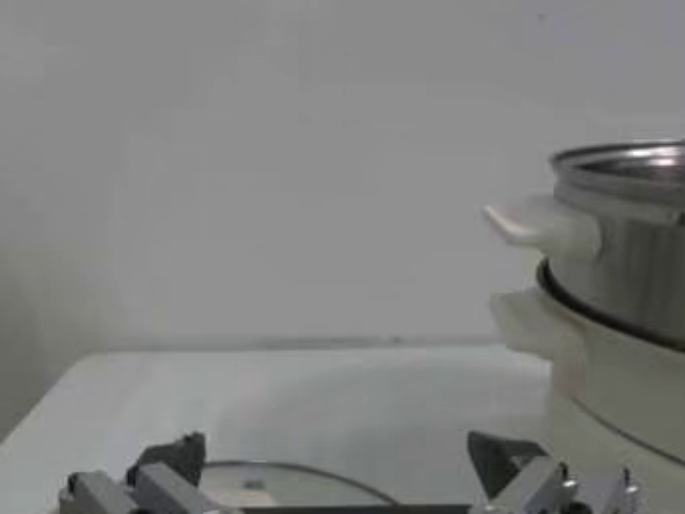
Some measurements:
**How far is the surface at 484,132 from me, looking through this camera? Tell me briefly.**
Looks like 0.653 m.

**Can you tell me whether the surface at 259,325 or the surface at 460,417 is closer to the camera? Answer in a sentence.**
The surface at 460,417 is nearer the lens.

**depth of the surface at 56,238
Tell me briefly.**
Close to 0.675 m.

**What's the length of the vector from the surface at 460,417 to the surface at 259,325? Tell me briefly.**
approx 0.251 m

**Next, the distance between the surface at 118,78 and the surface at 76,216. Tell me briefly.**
Just about 0.147 m.

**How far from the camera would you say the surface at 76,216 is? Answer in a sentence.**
I'd say 0.670 m.

